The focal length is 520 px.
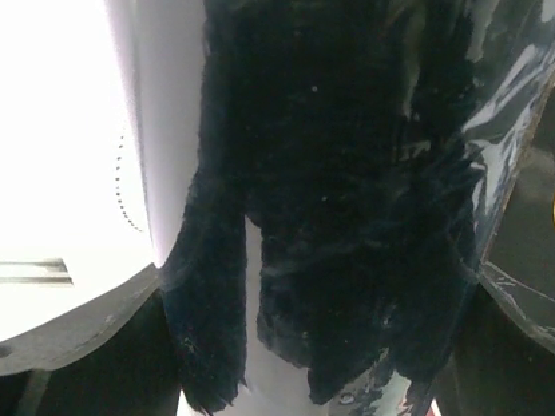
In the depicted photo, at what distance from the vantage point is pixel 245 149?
69mm

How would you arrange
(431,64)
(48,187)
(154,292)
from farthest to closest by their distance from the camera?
(48,187), (154,292), (431,64)

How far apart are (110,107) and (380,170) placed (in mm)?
639

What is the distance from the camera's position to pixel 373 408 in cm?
10.5

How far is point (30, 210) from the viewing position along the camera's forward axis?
0.679 metres

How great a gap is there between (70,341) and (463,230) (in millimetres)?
63

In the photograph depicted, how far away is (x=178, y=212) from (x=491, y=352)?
62 mm

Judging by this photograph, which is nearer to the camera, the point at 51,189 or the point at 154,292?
the point at 154,292

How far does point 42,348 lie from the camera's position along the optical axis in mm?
81

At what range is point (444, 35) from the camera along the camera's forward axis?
0.188ft

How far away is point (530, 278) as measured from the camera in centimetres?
25.0

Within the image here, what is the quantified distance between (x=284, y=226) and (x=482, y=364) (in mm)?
55

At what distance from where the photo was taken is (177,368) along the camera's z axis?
116mm

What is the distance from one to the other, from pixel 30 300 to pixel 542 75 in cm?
71.7

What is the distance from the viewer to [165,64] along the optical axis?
6.7cm

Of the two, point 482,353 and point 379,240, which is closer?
point 379,240

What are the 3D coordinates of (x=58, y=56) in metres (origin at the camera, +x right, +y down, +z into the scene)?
(-0.239, -0.166, 0.591)

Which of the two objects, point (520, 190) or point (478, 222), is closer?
point (478, 222)

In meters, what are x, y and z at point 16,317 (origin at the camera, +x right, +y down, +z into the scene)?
(-0.304, 0.127, 0.655)

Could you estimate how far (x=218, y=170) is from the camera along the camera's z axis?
73mm

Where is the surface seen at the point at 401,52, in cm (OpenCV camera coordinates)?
(1.4, -1.8, 5.8)

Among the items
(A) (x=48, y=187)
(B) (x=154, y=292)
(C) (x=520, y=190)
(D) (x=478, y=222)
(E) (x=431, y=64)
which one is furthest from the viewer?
(A) (x=48, y=187)

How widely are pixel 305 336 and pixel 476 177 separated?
3.9 cm
